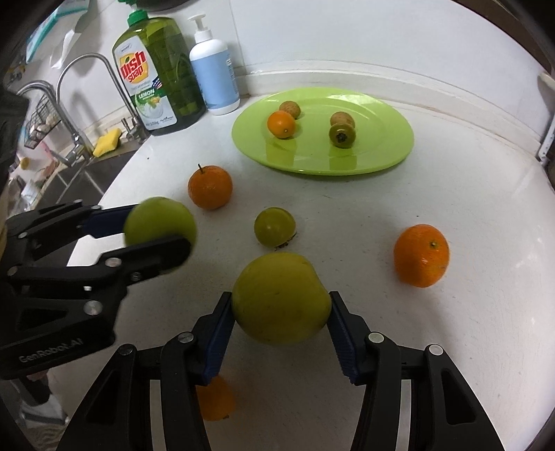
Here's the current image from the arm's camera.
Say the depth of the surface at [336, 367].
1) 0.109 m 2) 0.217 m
1
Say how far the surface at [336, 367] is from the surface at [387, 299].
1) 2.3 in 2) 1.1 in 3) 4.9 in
1
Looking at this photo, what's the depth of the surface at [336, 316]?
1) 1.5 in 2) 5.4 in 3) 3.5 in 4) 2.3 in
3
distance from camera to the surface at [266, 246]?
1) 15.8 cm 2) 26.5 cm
1
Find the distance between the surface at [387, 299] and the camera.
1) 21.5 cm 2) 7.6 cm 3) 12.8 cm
3
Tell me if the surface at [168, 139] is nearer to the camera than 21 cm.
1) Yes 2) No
2
